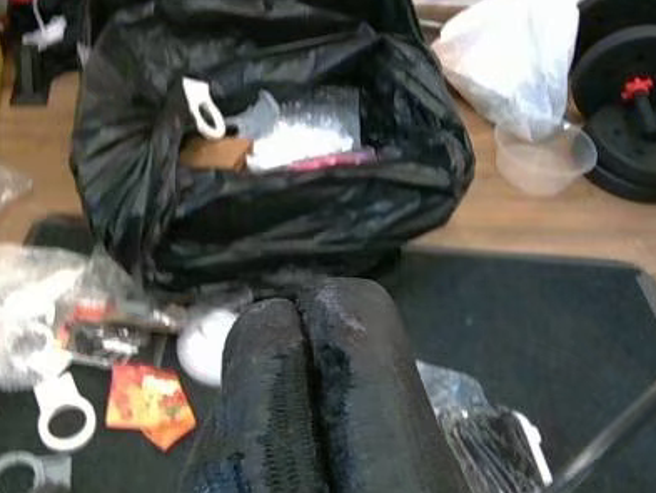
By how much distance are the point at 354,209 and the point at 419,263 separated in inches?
8.06

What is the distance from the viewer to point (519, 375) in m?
0.932

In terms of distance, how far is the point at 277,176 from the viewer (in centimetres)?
83.2

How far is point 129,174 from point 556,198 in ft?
2.482

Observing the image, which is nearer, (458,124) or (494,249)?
(458,124)

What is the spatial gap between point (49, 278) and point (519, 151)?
84.3cm

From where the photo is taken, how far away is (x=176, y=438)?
783 millimetres

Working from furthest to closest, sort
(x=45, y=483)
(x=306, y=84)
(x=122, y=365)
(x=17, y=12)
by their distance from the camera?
(x=17, y=12), (x=306, y=84), (x=122, y=365), (x=45, y=483)

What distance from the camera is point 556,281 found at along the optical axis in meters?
1.054

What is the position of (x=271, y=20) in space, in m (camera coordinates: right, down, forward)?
(-0.081, -0.329, 0.964)

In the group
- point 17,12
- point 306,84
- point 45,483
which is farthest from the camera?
point 17,12

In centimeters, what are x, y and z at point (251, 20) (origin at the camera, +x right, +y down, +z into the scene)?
(-11.0, -32.9, 96.1)

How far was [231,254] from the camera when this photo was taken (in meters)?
0.830

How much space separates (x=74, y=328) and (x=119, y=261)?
140 millimetres

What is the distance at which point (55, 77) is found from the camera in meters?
1.230

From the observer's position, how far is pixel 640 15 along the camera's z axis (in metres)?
1.334

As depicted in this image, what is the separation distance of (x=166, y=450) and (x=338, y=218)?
1.149ft

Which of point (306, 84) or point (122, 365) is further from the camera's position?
point (306, 84)

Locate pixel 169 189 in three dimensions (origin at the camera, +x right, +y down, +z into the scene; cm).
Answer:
(-18.8, -6.7, 79.1)

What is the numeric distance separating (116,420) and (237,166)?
14.12 inches

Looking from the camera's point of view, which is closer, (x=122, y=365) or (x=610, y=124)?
(x=122, y=365)

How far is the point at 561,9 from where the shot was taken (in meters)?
1.209

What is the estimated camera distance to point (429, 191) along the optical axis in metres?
0.870
